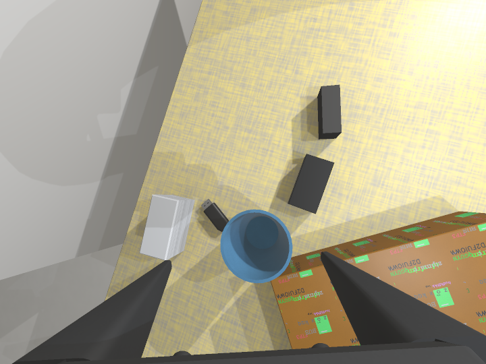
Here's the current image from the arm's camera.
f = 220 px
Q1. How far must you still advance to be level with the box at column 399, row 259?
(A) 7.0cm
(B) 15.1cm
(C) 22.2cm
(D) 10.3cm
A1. A

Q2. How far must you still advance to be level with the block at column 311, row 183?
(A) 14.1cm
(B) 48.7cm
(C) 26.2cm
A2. A

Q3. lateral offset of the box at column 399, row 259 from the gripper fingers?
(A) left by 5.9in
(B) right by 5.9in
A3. B

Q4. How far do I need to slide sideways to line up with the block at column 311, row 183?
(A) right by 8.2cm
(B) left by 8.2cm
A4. A

